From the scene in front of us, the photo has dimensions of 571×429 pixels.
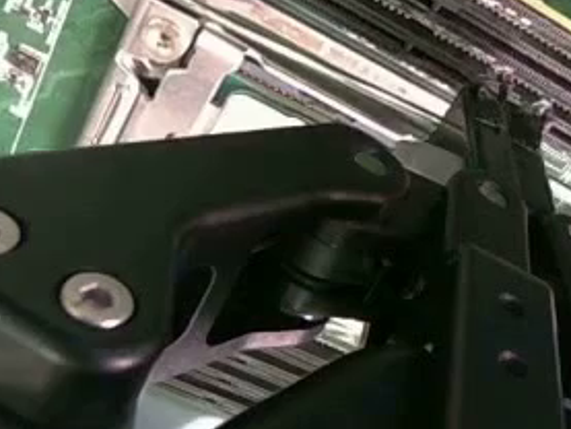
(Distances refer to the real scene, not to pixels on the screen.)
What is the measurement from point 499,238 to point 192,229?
44mm

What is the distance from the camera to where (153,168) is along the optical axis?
0.097 metres

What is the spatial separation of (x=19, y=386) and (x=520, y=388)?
0.046m

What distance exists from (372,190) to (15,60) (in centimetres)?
10.1

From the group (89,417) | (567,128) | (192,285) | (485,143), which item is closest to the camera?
(89,417)

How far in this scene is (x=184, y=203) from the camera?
93mm

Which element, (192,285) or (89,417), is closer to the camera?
(89,417)

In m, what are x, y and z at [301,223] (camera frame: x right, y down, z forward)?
(0.002, 0.001, 0.105)

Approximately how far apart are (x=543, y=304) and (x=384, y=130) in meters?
0.080

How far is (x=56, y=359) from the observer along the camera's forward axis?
0.072 meters

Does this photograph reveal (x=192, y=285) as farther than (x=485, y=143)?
No

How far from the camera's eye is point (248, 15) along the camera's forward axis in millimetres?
160

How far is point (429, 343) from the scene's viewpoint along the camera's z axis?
0.299ft

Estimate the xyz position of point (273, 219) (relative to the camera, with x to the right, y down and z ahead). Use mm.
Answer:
(-1, 1, 100)

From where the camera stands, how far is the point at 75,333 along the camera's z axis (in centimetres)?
7.3

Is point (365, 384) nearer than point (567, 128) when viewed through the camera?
Yes

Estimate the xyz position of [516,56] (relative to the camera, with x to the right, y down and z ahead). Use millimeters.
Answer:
(45, -31, 155)

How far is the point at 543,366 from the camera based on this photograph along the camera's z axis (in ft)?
0.275

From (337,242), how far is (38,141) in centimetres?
10.7

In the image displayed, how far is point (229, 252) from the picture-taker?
0.323ft

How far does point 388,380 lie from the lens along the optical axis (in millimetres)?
86

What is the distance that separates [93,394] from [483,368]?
3.6 cm

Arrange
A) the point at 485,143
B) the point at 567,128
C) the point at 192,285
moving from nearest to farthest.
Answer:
the point at 192,285 < the point at 485,143 < the point at 567,128
